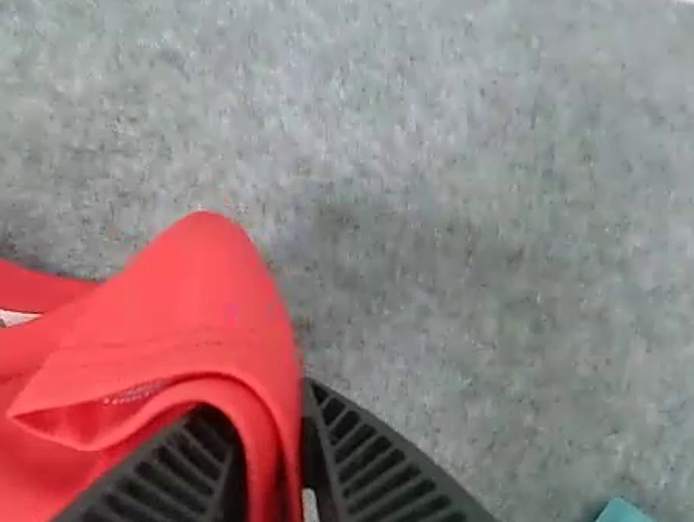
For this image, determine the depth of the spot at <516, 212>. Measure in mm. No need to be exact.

297

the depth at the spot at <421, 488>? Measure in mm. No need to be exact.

100

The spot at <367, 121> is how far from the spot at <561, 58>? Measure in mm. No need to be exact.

95

